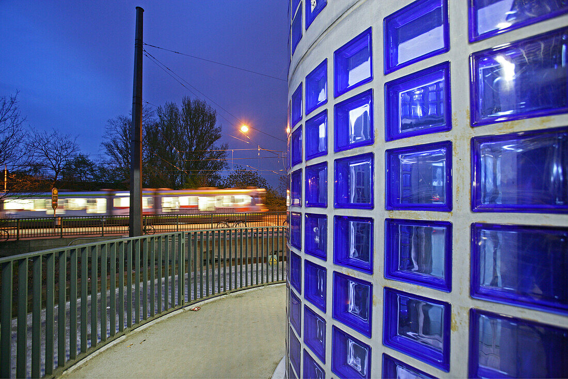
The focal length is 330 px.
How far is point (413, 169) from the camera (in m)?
0.828
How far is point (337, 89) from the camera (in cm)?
97.1
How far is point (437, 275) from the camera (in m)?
0.796
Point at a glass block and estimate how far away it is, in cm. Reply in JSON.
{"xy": [417, 327], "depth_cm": 82.8}
